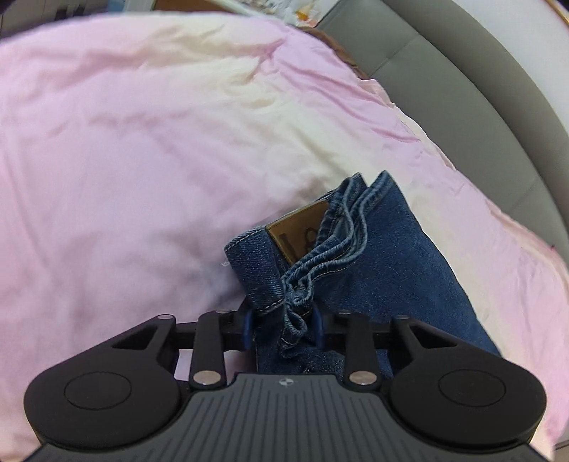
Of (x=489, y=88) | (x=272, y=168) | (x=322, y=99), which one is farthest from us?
(x=489, y=88)

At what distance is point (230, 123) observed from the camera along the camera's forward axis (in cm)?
22.2

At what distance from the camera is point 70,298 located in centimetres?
9.4

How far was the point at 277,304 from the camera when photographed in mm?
122

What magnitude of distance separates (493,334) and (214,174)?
18.19 inches

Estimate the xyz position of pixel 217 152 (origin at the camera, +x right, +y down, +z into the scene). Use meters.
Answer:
(-0.059, -0.066, 0.196)

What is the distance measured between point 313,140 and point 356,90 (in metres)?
0.24

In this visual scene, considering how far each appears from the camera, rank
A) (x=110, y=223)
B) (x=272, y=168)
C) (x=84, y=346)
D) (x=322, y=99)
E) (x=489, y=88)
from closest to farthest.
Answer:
(x=84, y=346) → (x=110, y=223) → (x=272, y=168) → (x=322, y=99) → (x=489, y=88)

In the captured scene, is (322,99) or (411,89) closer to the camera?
(322,99)

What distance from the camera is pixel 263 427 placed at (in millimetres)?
45

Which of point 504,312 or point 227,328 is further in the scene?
point 504,312

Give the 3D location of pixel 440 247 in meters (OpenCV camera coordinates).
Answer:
(0.204, 0.014, 0.328)

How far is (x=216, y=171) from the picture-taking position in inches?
7.35

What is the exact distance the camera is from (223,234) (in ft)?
0.55

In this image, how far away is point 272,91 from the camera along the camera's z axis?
30.4 centimetres

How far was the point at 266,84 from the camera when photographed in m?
0.31

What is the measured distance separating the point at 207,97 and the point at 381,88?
517 mm

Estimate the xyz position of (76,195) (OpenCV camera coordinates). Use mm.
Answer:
(-126, -24, 116)

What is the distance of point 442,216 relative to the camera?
38.0 cm

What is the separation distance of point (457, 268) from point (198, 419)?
1.273 feet

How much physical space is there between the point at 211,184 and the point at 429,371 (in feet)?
0.56

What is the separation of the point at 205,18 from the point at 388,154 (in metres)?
0.35

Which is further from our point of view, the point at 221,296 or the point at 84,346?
the point at 221,296
